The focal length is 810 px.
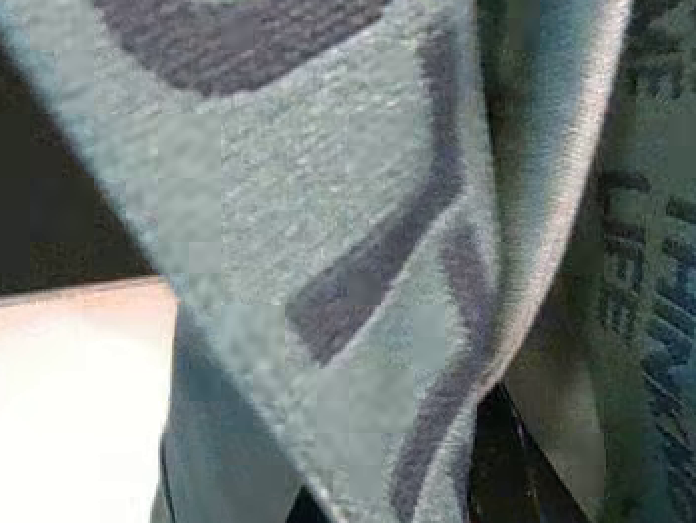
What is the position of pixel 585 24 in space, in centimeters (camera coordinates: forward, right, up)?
(6.9, 2.0, 2.0)

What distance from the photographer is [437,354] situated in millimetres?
70

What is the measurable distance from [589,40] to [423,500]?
0.042 metres

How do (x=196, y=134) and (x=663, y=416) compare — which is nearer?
(x=196, y=134)

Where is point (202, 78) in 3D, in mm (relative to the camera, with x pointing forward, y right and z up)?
(58, -11, 13)

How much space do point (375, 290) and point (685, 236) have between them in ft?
0.119

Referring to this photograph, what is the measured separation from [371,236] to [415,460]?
0.020m

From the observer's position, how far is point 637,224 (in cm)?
8.5

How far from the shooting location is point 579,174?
72 millimetres

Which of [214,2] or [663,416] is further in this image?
[663,416]

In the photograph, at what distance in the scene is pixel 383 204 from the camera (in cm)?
6.4

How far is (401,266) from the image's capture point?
0.217 feet

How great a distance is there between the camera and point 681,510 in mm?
91

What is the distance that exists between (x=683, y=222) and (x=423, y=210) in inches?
1.23

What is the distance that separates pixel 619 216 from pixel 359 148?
0.123ft

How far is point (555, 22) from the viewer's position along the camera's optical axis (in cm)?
7.0

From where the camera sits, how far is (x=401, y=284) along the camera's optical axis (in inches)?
2.61

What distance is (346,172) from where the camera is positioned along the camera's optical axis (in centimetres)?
6.2

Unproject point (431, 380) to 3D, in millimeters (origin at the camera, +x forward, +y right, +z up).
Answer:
(70, 7, -10)
